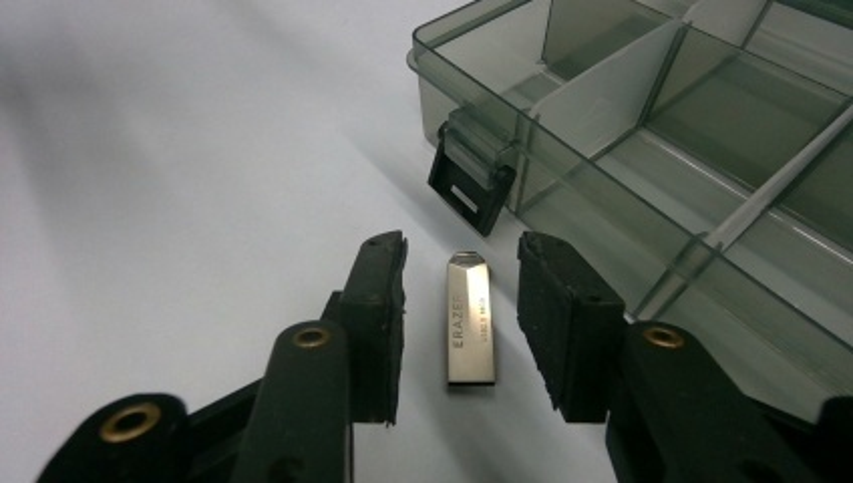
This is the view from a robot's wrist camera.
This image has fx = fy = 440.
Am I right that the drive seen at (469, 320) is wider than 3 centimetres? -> No.
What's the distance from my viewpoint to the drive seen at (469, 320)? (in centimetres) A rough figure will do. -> About 12 centimetres.
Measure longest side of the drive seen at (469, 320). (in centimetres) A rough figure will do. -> Roughly 4 centimetres at its longest.
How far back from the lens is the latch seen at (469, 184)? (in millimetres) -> Its depth is about 127 millimetres.
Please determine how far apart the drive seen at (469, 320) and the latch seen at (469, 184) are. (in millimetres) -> I'd say 39 millimetres.
